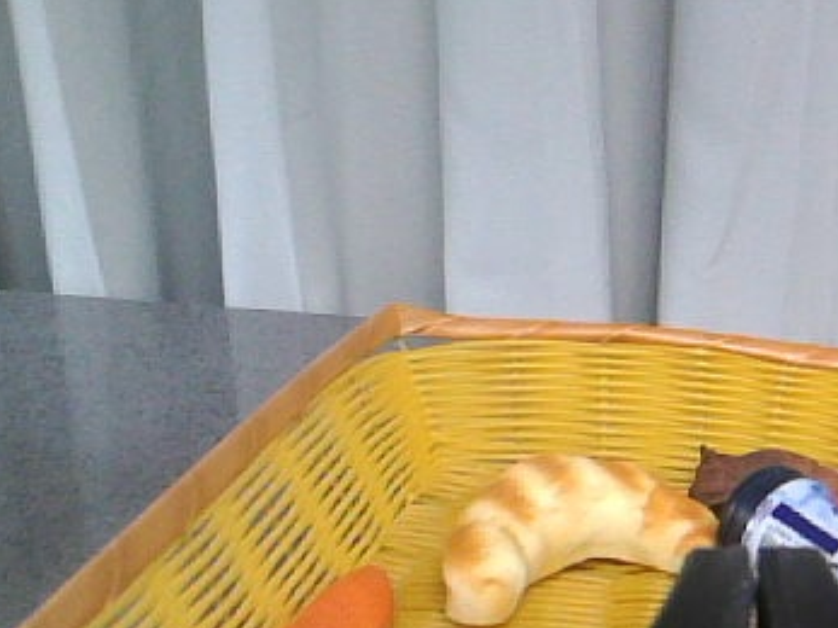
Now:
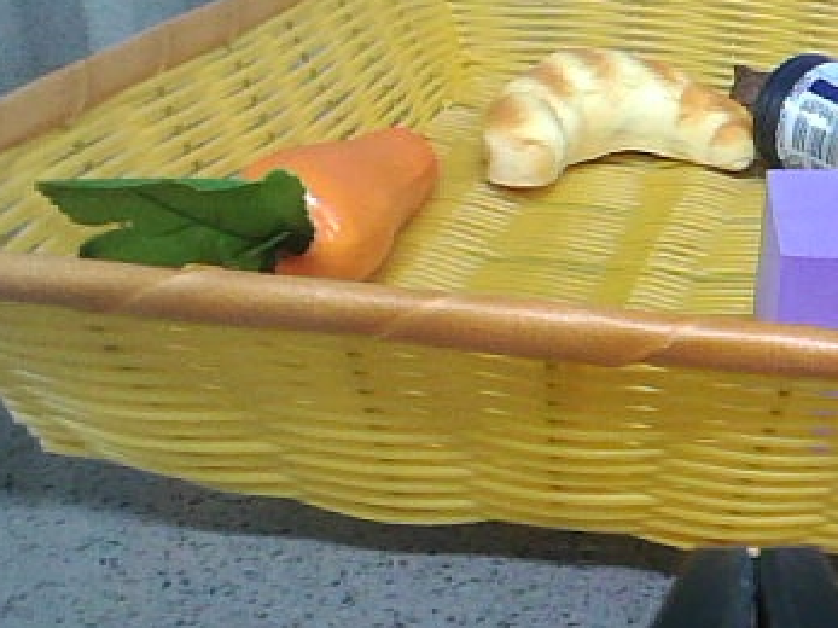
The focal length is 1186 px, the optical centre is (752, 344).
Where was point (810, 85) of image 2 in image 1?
[773, 509]
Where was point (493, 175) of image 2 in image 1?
[452, 612]
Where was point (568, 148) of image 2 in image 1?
[530, 574]
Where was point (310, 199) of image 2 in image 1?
out of view
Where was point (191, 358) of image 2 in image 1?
out of view
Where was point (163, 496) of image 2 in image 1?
out of view
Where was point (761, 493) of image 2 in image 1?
out of view
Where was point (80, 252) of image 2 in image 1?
out of view
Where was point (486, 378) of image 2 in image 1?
out of view
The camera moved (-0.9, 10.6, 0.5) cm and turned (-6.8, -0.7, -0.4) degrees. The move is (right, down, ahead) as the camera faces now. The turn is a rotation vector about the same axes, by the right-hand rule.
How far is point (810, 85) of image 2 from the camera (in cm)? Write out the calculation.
Same point in image 1: (773, 509)
Lens distortion: small
Without the rotation = (773, 509) rotated by (6.8, 0.7, 0.4) degrees = (787, 367)
Shift in y = 367 - 85 = 282 px
Pixels from centre = 367 - 344 = 23 px
Depth = (focal length × move down - pixels from centre × move ahead) / shift = (1186 × 10.6 - 23 × 0.5) / 282 = (12571.6 - 11.5) / 282 = 12560.1 / 282 = 44.5 cm
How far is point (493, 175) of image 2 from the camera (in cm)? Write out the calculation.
Same point in image 1: (452, 612)
Lens distortion: small
Without the rotation = (452, 612) rotated by (6.8, 0.7, 0.4) degrees = (472, 465)
Shift in y = 465 - 175 = 290 px
Pixels from centre = 465 - 344 = 121 px
Depth = (focal length × move down - pixels from centre × move ahead) / shift = (1186 × 10.6 - 121 × 0.5) / 290 = (12571.6 - 60.5) / 290 = 12511.1 / 290 = 43.1 cm
